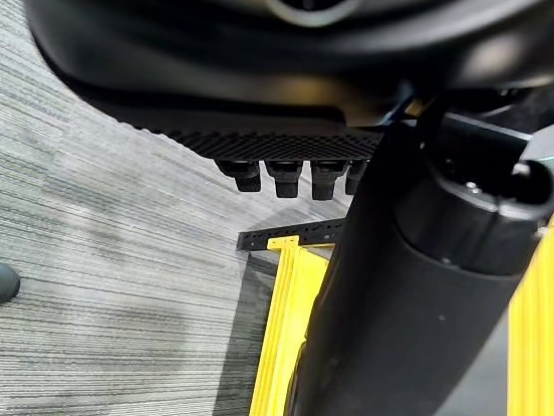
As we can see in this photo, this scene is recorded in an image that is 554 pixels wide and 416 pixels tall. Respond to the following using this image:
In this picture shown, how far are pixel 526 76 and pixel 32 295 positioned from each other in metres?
0.658

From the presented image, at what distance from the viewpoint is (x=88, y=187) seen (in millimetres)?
590

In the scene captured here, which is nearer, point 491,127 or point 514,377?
point 491,127

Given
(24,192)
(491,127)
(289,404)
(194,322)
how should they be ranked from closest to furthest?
1. (491,127)
2. (289,404)
3. (24,192)
4. (194,322)

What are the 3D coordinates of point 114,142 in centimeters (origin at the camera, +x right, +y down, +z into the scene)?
(-30.7, -12.4, 62.4)

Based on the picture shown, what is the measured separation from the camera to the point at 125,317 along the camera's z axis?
59.5 cm

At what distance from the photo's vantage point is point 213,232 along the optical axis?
28.24 inches

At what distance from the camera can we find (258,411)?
536 mm

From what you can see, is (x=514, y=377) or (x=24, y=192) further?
(x=24, y=192)

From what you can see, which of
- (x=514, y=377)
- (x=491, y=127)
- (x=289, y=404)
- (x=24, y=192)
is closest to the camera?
(x=491, y=127)

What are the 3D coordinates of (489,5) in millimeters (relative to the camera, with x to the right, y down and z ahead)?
(26, -24, 35)

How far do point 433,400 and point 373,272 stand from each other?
0.039 meters

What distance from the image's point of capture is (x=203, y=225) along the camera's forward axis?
0.705m

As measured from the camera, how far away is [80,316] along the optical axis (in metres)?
0.554

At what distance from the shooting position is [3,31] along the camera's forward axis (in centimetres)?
55.3

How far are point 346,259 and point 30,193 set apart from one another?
623mm

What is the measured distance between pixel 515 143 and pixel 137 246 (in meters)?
0.656

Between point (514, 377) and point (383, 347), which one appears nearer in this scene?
point (383, 347)

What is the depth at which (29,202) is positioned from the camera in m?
0.535

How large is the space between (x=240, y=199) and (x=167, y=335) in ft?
1.106

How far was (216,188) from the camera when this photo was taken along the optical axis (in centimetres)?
73.7

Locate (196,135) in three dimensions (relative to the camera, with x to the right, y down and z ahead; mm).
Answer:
(-19, -17, 74)

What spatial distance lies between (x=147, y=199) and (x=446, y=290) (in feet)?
2.147
